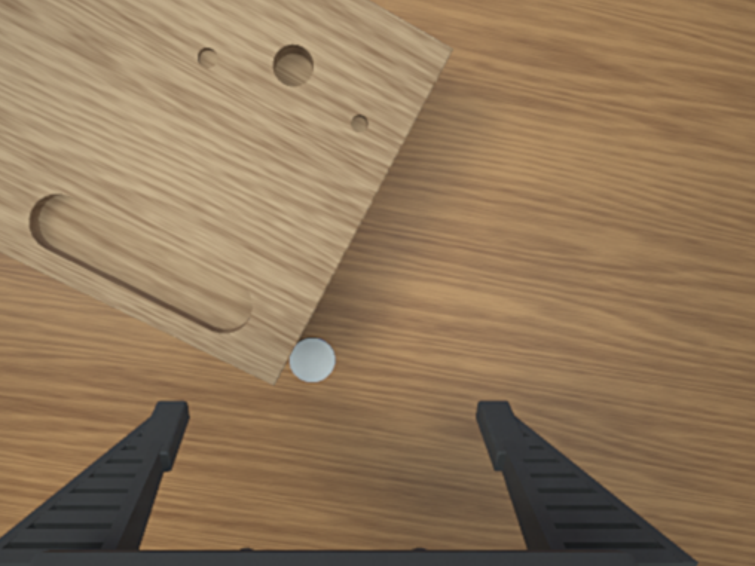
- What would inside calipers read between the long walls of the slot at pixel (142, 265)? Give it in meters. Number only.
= 0.019
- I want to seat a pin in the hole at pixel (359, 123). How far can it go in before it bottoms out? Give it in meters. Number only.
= 0.005
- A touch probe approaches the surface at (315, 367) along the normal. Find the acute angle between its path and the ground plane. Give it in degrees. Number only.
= 90
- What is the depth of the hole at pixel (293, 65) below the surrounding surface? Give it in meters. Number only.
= 0.011
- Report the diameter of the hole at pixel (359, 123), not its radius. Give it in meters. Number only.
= 0.006
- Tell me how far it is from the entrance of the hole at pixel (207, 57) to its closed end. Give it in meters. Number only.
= 0.003
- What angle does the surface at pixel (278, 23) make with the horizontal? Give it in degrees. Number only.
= 0
